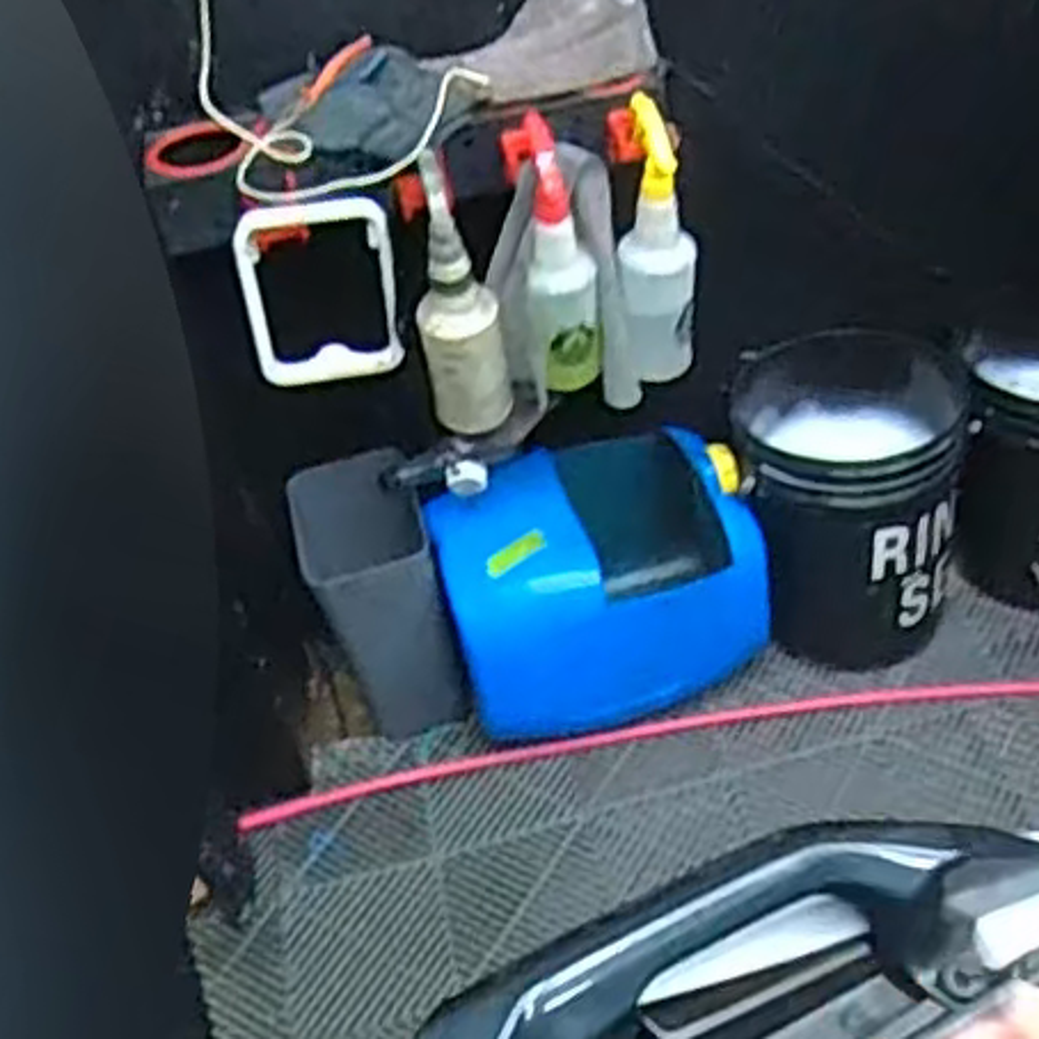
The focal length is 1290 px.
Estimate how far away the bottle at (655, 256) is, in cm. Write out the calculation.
Endpoints: (654, 99), (652, 384)
Physical span ≈ 30.7 cm
Span in the image = sqrt((654 - 652)^2 + (384 - 99)^2) = 285 px
Distance = focal length * physical span / span in the image = 1290 * 30.7 / 285 = 139.0 cm
